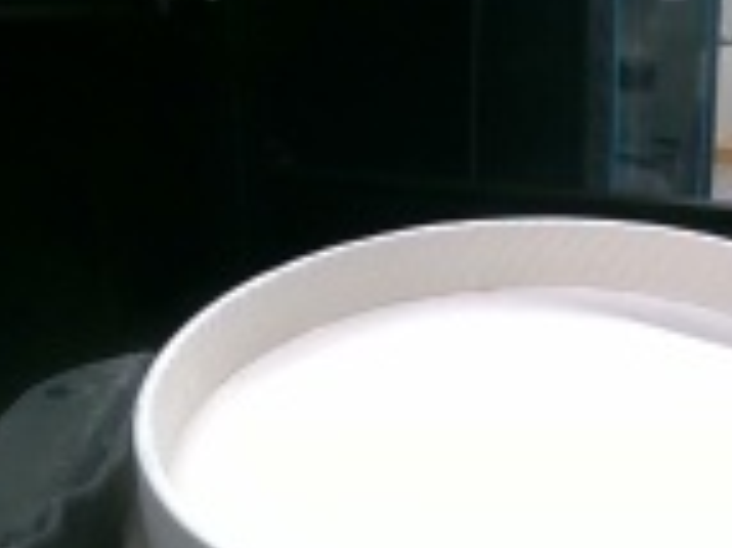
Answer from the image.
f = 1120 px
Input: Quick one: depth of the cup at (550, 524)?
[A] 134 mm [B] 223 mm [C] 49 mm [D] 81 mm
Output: D
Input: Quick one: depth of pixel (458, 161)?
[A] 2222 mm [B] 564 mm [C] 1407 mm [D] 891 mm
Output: C
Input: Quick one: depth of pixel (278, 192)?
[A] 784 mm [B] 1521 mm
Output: B
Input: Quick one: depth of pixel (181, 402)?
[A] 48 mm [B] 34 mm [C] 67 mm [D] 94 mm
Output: D
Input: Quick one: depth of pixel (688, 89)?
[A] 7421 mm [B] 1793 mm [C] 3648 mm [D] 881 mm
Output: B
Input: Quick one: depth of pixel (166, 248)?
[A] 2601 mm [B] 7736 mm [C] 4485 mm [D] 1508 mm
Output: D
